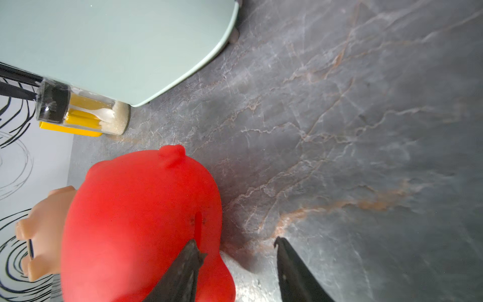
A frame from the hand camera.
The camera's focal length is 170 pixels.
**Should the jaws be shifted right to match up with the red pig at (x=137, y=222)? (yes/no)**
No

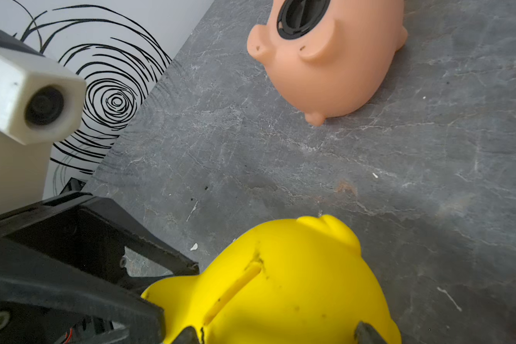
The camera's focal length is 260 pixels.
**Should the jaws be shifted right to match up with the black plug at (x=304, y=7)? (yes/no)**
Yes

